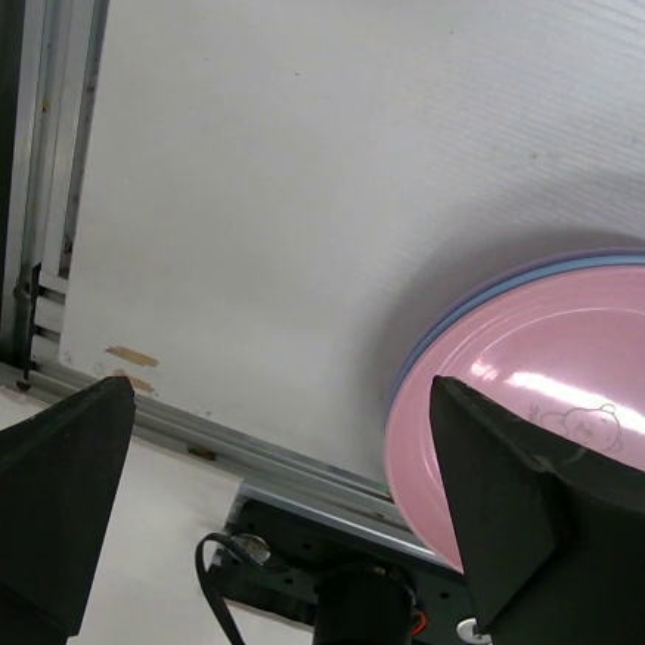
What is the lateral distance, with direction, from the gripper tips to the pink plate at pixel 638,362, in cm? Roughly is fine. 17 cm to the right
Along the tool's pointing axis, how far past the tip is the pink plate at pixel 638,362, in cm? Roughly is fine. About 8 cm
